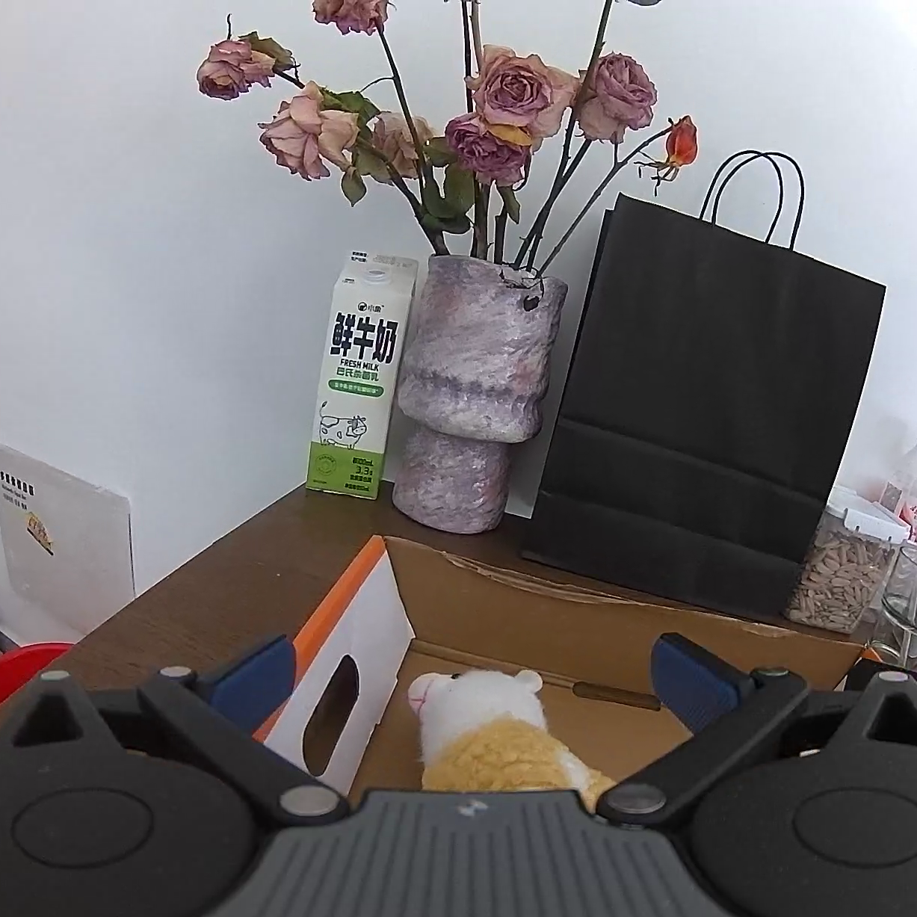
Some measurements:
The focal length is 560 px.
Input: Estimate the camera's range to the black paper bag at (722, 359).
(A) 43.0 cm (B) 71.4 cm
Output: (A) 43.0 cm
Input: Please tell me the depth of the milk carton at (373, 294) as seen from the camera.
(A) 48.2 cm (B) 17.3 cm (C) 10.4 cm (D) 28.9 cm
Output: (A) 48.2 cm
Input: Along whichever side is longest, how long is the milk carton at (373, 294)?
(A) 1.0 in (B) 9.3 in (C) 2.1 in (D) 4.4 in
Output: (B) 9.3 in
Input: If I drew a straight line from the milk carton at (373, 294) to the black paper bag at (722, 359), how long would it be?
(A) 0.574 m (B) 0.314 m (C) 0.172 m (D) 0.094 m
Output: (B) 0.314 m
